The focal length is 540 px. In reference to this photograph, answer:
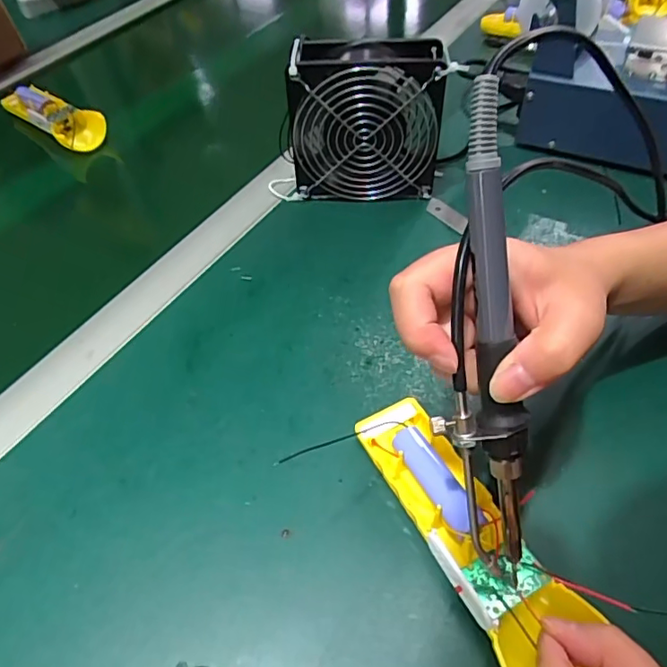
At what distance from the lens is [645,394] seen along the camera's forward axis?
350 millimetres

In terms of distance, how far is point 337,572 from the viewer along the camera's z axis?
293mm

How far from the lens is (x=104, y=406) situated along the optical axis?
0.360m

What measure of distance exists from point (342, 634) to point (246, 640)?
4.9cm

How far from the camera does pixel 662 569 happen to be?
282mm

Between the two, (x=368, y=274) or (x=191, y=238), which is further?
(x=191, y=238)

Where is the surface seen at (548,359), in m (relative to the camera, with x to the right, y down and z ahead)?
(0.081, 0.010, 0.205)

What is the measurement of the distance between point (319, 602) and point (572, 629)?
122 millimetres

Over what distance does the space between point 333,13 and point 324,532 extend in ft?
3.570

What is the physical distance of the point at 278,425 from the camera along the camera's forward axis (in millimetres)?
352

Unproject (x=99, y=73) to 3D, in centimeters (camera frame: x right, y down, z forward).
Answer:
(-41.1, -45.5, 95.1)

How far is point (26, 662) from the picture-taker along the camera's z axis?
27.3 centimetres

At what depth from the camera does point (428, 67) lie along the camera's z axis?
15.48 inches

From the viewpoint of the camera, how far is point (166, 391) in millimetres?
369

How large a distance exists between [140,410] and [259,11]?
1.057m

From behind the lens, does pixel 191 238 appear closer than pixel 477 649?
No

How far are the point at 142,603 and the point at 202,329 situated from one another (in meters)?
0.185

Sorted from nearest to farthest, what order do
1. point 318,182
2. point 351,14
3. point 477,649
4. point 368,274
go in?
point 477,649
point 368,274
point 318,182
point 351,14

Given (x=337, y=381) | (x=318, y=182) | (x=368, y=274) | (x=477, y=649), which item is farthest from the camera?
(x=318, y=182)

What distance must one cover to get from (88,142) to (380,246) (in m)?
0.353

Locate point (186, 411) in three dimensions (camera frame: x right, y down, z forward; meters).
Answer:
(-0.097, 0.052, 0.361)

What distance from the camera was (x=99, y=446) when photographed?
344 mm
